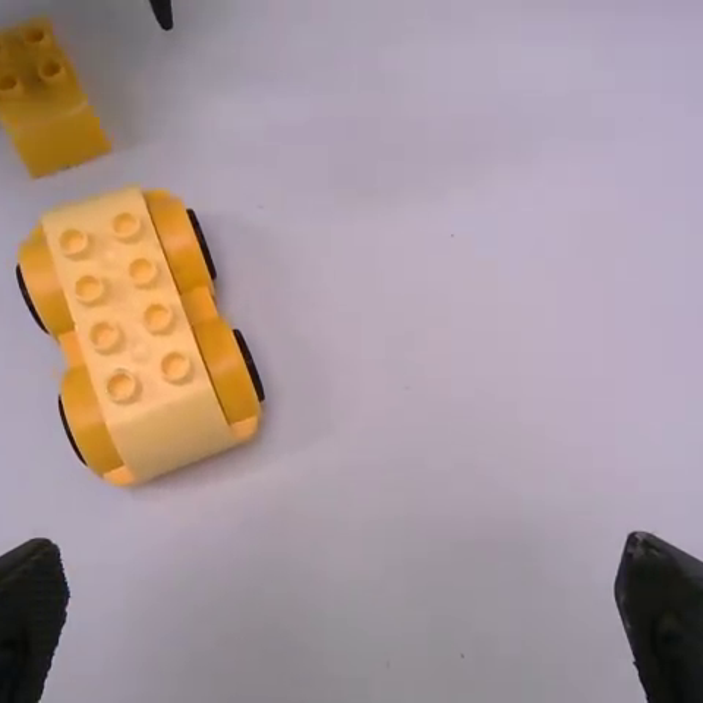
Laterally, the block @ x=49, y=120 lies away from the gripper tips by 10.6 centimeters left.
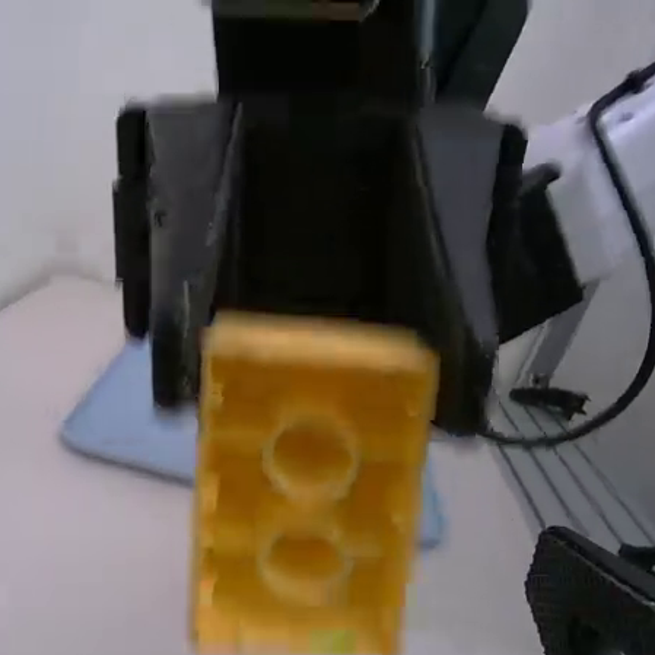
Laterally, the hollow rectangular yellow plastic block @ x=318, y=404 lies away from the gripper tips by 0.8 centimeters right.
